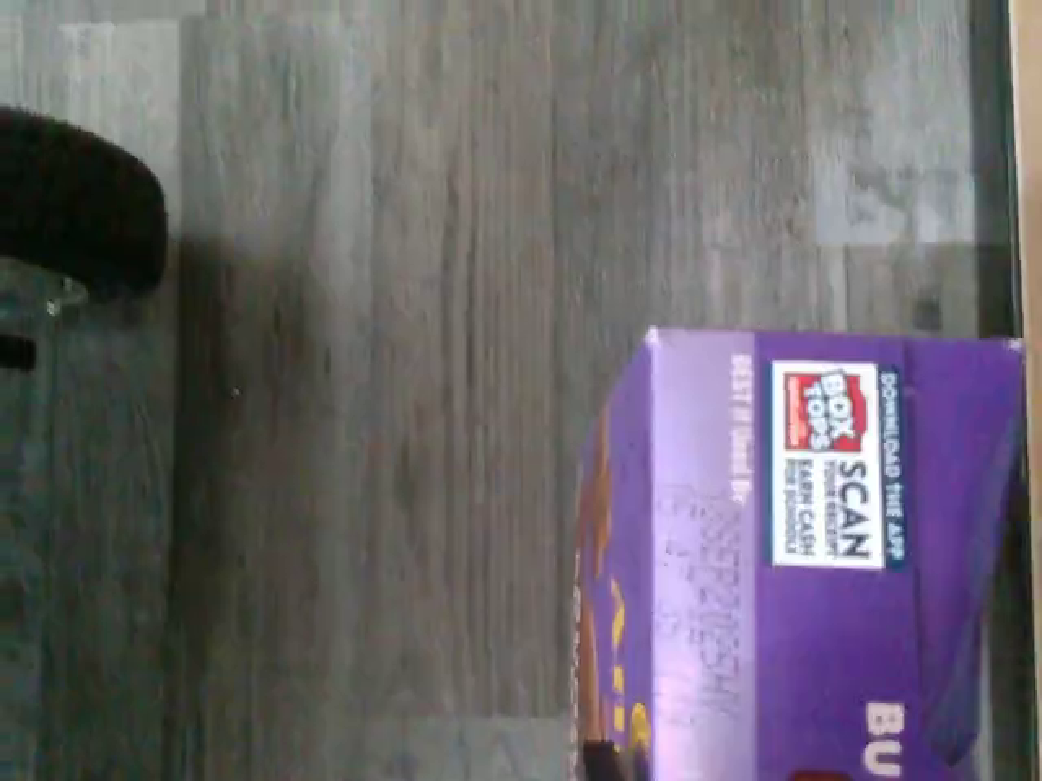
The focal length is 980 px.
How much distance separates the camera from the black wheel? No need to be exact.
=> about 411 mm
